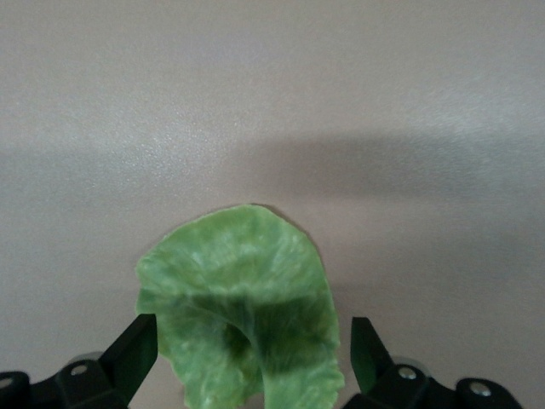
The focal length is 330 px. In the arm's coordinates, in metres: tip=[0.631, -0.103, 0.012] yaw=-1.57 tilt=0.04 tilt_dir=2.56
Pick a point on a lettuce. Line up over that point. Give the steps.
Lettuce: pixel (235, 285)
Spot straight below the gripper: (254, 333)
Error right in the image ≈ -0.009 m
Error up in the image ≈ 0.022 m
Image right, in the arm's axes = (cos(yaw), sin(yaw)) = (cos(-1.57), sin(-1.57)) = (0.001, -1.000)
Image up, in the arm's axes = (-sin(yaw), cos(yaw)) = (1.000, 0.001)
Move = error right × image right + error up × image up = -0.009 × (0.001, -1.000) + 0.022 × (1.000, 0.001) = (0.022, 0.009) m
New position = tip + move = (0.631, -0.103) + (0.022, 0.009) = (0.653, -0.094) m
Distance to move = √(0.022² + 0.009²) = 0.024 m
Lined up before moving (within 0.02 m)? 0.024 ≥ 0.02, so no
